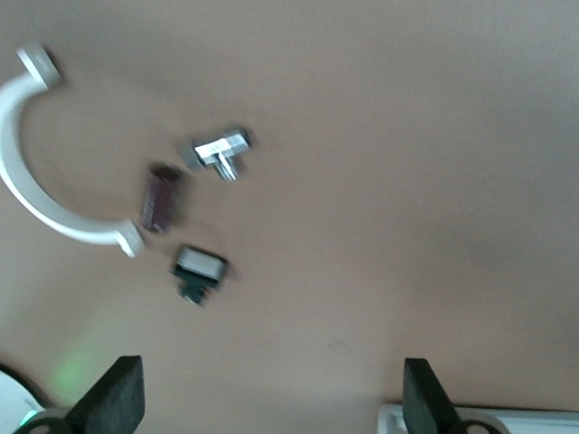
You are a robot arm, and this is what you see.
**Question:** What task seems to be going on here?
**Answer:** Picking up small parts

**Question:** depth from camera for point (510, 259)
In inches, please.
**Answer:** 16.7

**Question:** Find the distance between point (577, 93) and the white curved clamp at (18, 172). In inches, please.
**Answer:** 19.6

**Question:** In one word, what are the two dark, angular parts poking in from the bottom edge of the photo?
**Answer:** Gripper

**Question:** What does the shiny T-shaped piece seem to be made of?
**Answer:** Shiny metal

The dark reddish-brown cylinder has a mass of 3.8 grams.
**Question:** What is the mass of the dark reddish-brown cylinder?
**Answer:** The dark reddish-brown cylinder has a mass of 3.8 grams.

**Question:** Which is nearer in depth, point (577, 93) or the white curved clamp at (18, 172)?
**Answer:** point (577, 93)

**Question:** In this photo, does point (420, 183) lie less than 20 in from the point the shot was taken from?
**Answer:** Yep.

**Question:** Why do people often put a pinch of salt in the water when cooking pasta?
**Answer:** Salt in the water seasons the pasta as it cooks.

